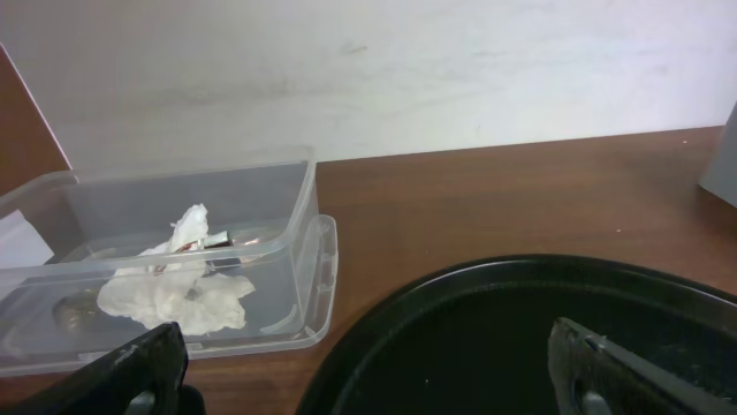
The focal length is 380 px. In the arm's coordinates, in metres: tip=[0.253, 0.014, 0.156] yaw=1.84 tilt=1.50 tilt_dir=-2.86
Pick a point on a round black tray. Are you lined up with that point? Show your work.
Round black tray: at (441, 353)
Going straight down, the gripper lands: below the picture
Error right in the picture ~ 0.038 m
Error up in the picture ~ 0.123 m
Picture right, in the arm's axes = (cos(yaw), sin(yaw)) = (cos(1.84), sin(1.84)) = (-0.266, 0.964)
Picture up, in the arm's axes = (-sin(yaw), cos(yaw)) = (-0.964, -0.266)
Move = error right * picture right + error up * picture up = 0.038 * (-0.266, 0.964) + 0.123 * (-0.964, -0.266) = (-0.129, 0.004) m
Goal = tip + move = (0.253, 0.014) + (-0.129, 0.004) = (0.124, 0.018) m
Distance to move = sqrt((-0.129)**2 + 0.004**2) = 0.129 m
Lined up (within 0.02 m)? 0.129 >= 0.02, so no
